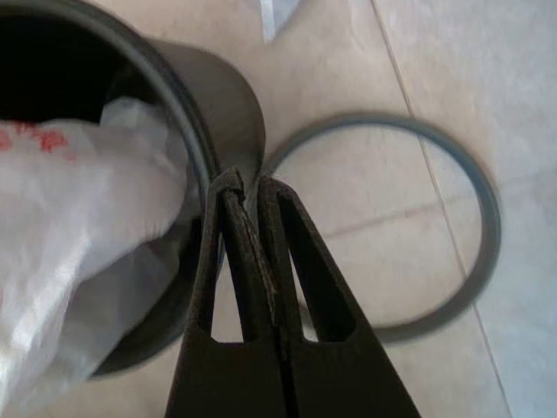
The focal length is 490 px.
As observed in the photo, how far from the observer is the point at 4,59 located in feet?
1.173

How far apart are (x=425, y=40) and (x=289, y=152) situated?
170mm

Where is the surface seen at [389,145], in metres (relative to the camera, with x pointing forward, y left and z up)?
(0.518, -0.110, 0.065)

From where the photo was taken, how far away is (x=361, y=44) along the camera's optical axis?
49.3 cm

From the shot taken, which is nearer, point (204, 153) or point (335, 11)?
point (204, 153)

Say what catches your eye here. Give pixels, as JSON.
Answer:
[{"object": "bin", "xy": [69, 70]}, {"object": "hoop", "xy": [478, 238]}]

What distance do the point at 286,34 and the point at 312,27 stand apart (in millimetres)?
26

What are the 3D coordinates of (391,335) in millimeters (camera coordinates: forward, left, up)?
(578, -125, -145)

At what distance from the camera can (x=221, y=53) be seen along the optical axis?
0.515 meters

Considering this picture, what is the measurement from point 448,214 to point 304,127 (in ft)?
0.567

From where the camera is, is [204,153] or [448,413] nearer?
[204,153]

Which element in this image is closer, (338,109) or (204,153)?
(204,153)

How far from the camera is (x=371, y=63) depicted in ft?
1.630

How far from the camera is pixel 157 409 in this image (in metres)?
0.672

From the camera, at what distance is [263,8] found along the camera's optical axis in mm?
468

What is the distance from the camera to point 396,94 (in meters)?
0.502

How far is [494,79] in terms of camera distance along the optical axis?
48.3 centimetres

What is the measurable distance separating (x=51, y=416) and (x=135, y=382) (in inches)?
7.15
